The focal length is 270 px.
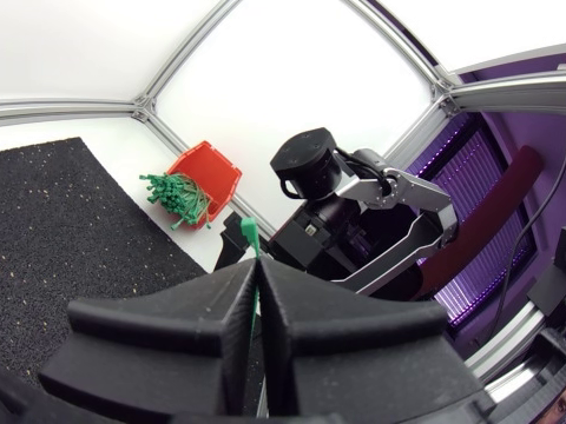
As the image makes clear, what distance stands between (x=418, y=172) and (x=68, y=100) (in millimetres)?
2828

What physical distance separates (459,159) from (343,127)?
7.655 ft

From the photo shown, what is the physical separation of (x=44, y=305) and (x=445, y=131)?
10.063 ft

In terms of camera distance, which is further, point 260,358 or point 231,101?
point 231,101

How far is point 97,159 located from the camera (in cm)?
45.1

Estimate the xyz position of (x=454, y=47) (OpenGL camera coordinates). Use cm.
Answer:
(46.8, 41.3, -49.7)

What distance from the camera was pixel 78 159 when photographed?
0.40 metres

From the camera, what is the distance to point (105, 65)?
0.48 metres

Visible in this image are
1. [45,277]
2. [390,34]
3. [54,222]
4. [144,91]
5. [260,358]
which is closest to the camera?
[45,277]

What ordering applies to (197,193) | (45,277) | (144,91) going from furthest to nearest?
1. (144,91)
2. (197,193)
3. (45,277)

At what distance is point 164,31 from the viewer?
567mm

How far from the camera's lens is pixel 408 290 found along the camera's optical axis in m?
1.46

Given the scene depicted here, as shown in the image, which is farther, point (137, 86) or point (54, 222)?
point (137, 86)

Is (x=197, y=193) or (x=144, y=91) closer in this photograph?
(x=197, y=193)

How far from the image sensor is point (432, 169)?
2401 mm

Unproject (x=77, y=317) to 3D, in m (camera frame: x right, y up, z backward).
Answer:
(-0.036, -0.020, -0.035)

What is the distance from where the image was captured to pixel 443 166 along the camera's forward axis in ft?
7.61

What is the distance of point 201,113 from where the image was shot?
787 mm

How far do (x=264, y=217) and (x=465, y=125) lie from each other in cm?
257.6

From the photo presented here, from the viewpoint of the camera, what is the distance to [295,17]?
2.193ft

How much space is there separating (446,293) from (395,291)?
2.08m

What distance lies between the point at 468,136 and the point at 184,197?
2.79 metres

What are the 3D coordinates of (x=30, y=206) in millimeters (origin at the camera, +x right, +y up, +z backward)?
(-360, -1, -256)
